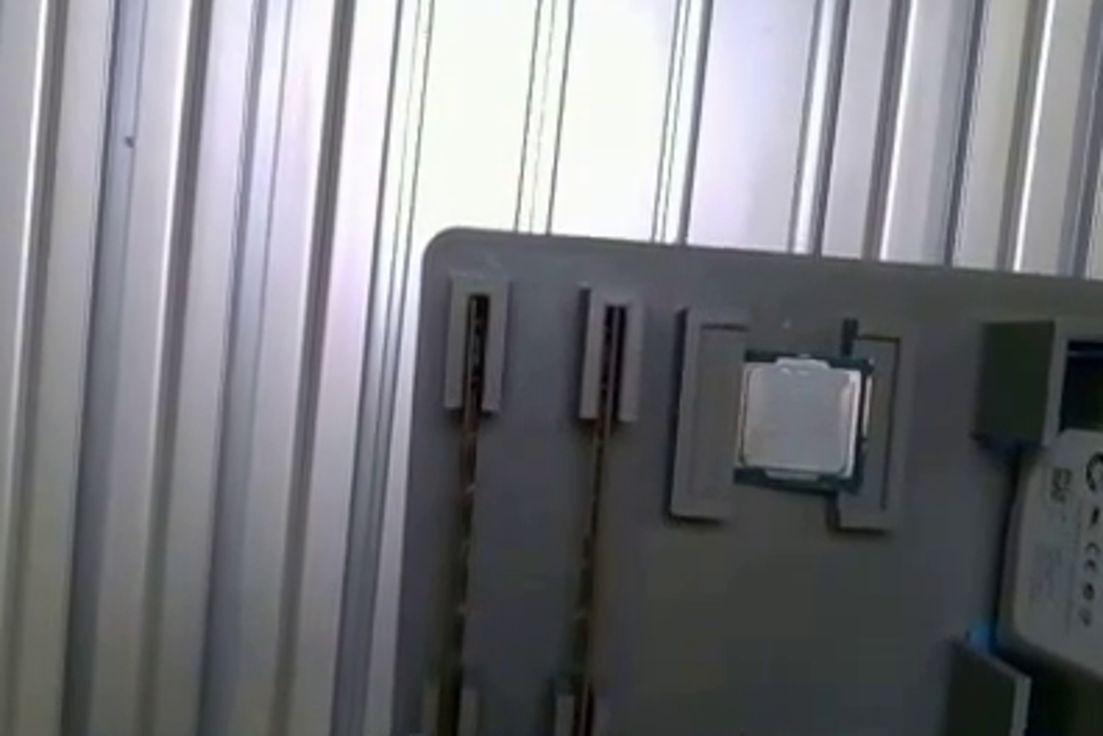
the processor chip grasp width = 33 mm
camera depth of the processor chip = 302 mm
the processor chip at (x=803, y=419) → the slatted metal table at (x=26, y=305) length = 218 mm
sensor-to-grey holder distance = 314 mm
